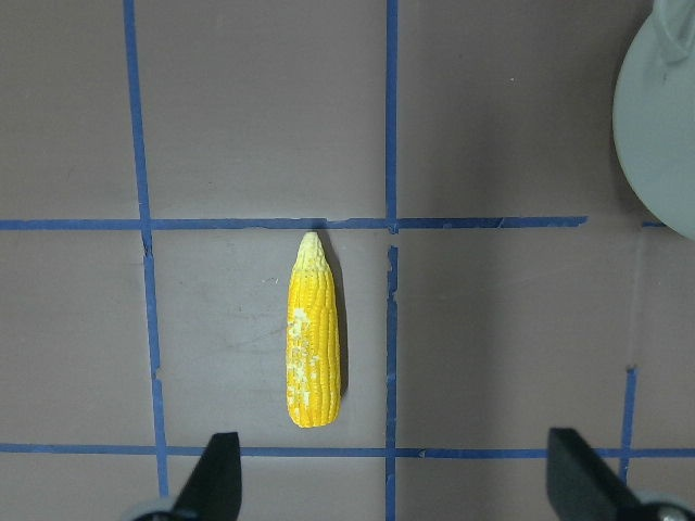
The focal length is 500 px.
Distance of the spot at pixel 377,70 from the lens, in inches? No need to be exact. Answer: Approximately 18 inches.
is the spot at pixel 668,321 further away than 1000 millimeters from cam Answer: No.
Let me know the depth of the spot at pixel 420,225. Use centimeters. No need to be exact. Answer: Approximately 48 centimeters.
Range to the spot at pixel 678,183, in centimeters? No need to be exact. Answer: Approximately 42 centimeters.
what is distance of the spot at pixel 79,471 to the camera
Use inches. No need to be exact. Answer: Approximately 21 inches.
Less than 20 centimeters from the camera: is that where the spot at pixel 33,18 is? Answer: No.
